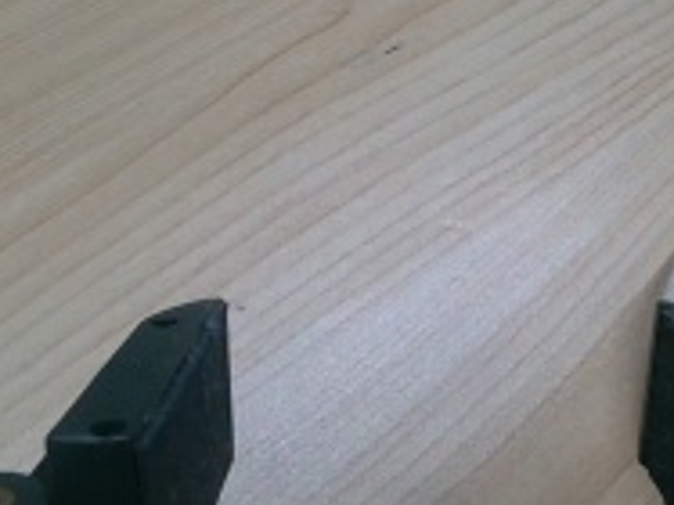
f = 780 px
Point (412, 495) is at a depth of 5.5 inches.
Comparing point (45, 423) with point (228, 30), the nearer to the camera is point (45, 423).
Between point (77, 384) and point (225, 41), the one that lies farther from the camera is point (225, 41).
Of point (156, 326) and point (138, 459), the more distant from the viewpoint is point (156, 326).
